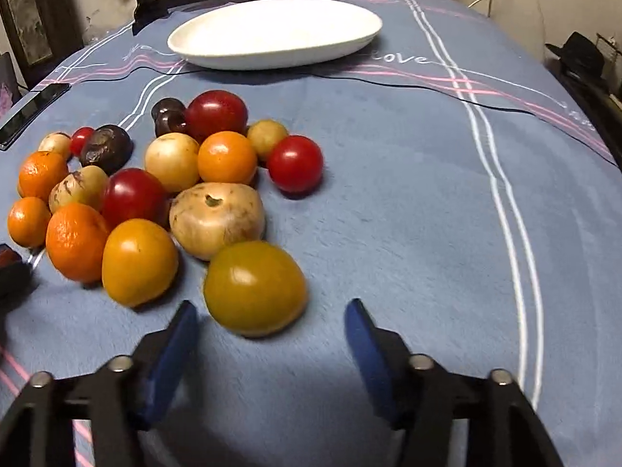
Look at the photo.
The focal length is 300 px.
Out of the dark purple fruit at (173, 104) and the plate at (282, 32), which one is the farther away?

The plate

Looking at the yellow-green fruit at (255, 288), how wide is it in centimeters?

3.9 cm

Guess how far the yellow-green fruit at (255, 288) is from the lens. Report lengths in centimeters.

10.2 cm

